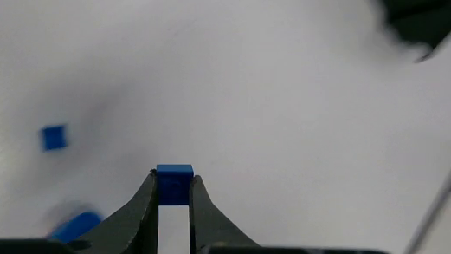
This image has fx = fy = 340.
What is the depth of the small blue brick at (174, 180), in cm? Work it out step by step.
Physical span ~ 1.7 cm
Edges: (174, 165), (174, 205)
Span in pixels = 205 - 165 = 40 px
Distance = focal length * physical span / span in pixels = 340 * 1.7 / 40 = 14.4 cm
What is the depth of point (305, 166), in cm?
36.9
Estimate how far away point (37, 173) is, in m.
0.241
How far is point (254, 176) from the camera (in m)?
0.334
